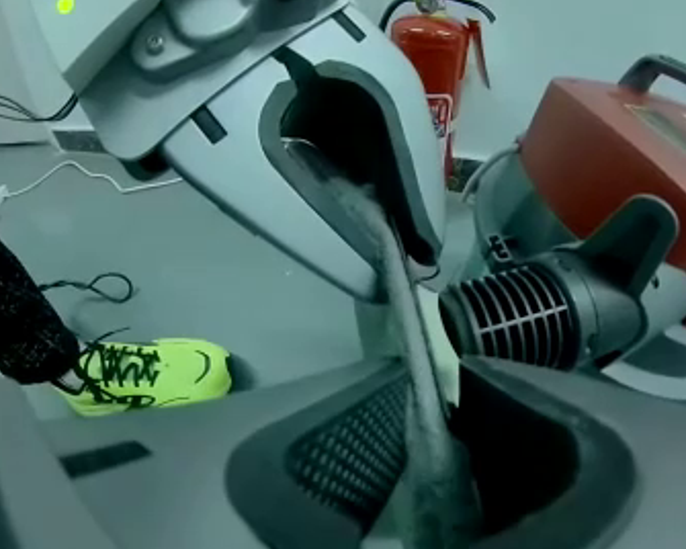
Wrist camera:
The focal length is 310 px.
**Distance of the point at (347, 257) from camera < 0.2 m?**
Yep

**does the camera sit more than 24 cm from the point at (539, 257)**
Nope

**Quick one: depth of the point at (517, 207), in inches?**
About 7.7 in

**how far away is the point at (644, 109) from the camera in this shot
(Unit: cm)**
About 12.5 cm

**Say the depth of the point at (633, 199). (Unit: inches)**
About 3.3 in

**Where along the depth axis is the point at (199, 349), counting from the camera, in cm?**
About 50.4 cm

